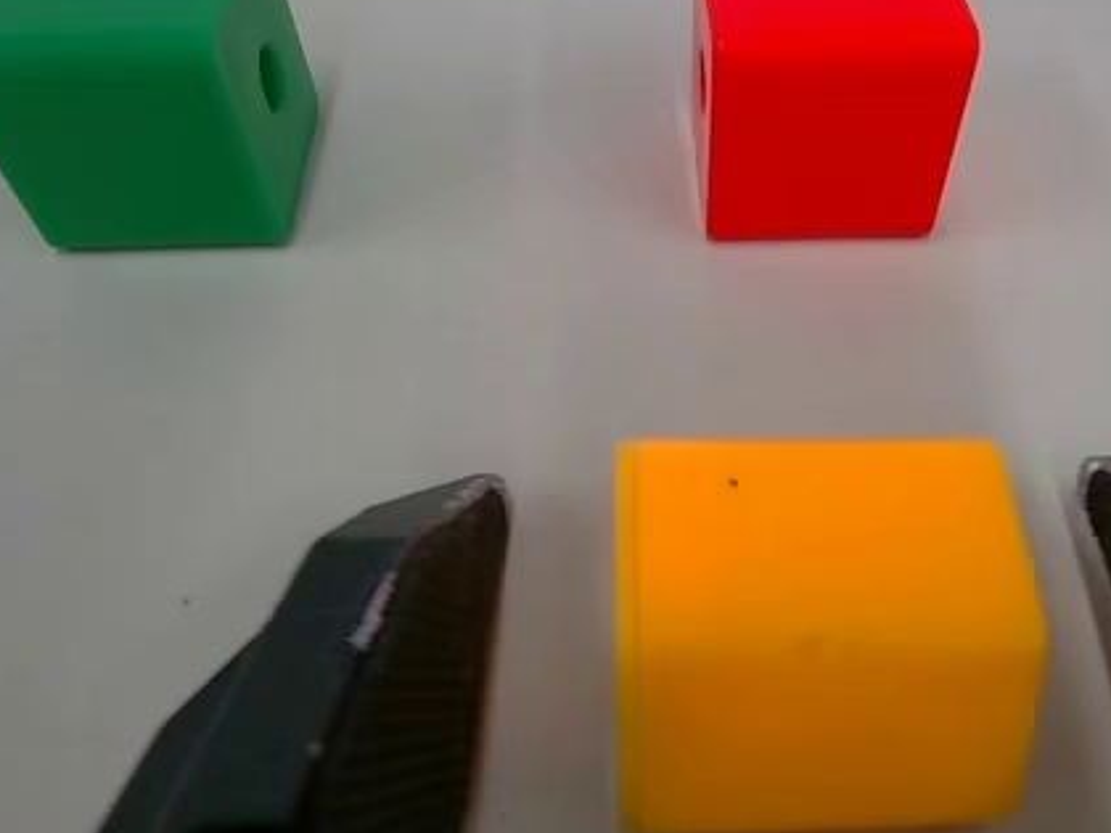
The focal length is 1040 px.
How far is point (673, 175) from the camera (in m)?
0.146
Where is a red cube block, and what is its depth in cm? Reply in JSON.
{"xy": [834, 19], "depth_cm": 11.6}
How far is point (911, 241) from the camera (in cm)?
13.9
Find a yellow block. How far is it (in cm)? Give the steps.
Pixel: (834, 635)
Edge pixels: (617, 638), (1046, 638)
Size in pixels = 1046 - 617 = 429 px
Real size: about 3.2 cm
Distance = focal length * real size / size in pixels = 1040 * 3.2 / 429 = 7.8 cm
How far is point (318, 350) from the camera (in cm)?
12.4
